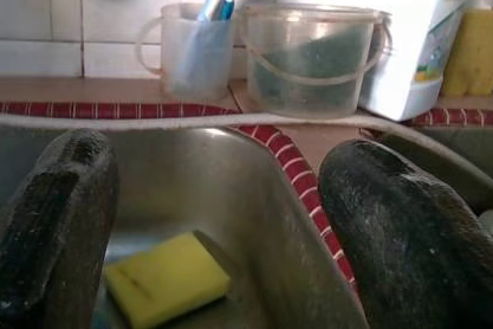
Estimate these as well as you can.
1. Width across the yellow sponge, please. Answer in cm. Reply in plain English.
Close to 6.6 cm.
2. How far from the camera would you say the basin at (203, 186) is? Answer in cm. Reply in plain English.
Looks like 44.1 cm.
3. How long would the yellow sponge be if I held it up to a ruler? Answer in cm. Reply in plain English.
I'd put the yellow sponge at 9.4 cm.
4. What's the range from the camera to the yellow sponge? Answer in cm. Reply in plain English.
42.0 cm.
